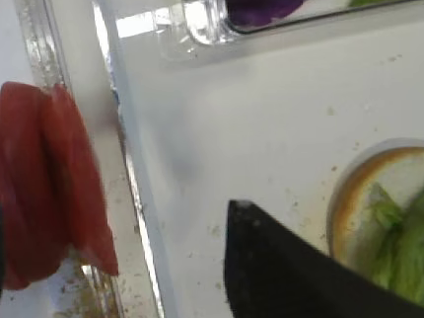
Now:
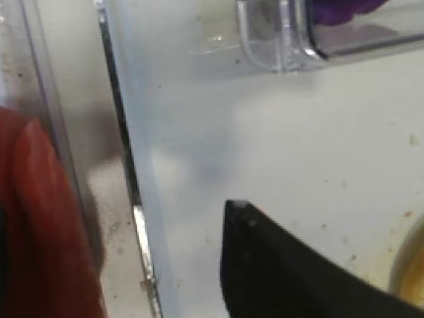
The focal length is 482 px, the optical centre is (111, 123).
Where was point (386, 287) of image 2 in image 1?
[324, 228]
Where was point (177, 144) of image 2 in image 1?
[157, 117]
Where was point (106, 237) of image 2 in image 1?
[108, 190]
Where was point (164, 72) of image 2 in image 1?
[145, 65]
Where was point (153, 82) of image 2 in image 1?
[137, 72]
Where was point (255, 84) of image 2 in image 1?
[211, 72]
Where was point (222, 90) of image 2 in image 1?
[187, 77]
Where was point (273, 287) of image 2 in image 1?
on the gripper
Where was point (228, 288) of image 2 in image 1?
on the gripper
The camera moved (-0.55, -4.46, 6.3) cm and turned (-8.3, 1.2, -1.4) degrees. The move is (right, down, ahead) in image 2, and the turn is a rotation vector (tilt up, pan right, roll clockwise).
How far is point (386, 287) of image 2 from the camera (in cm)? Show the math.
Same point in image 1: (324, 228)
Lens distortion: small
Corrected for the turn = (324, 228) rotated by (8.3, -1.2, 1.4) degrees = (306, 161)
Parallax in y = 161 - 287 = -126 px
Pixels from centre = 161 - 123 = 38 px
Depth = (focal length × move down - pixels from centre × move ahead) / parallax = (482 × (-4.46) - 38 × 6.3) / (-126) = (-2149.72 - 239.4) / (-126) = -2389.12 / (-126) = 19.0 cm
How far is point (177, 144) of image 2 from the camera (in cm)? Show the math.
Same point in image 1: (157, 117)
Lens distortion: small
Corrected for the turn = (157, 117) rotated by (8.3, -1.2, 1.4) degrees = (148, 48)
Parallax in y = 48 - 144 = -96 px
Pixels from centre = 48 - 123 = -75 px
Depth = (focal length × move down - pixels from centre × move ahead) / parallax = (482 × (-4.46) - (-75) × 6.3) / (-96) = (-2149.72 - (-472.5)) / (-96) = -1677.22 / (-96) = 17.5 cm
